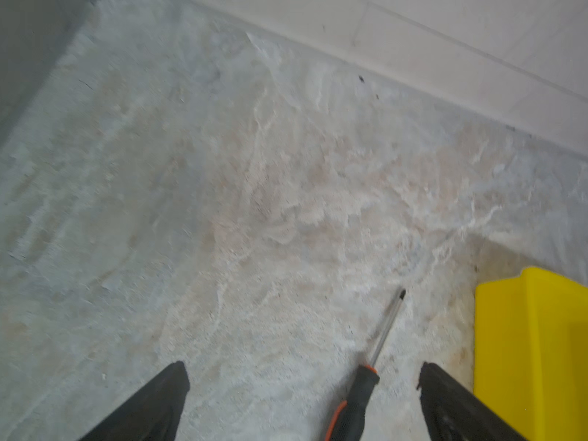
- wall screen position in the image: Not in this picture.
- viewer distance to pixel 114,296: 242 mm.
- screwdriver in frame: Yes.
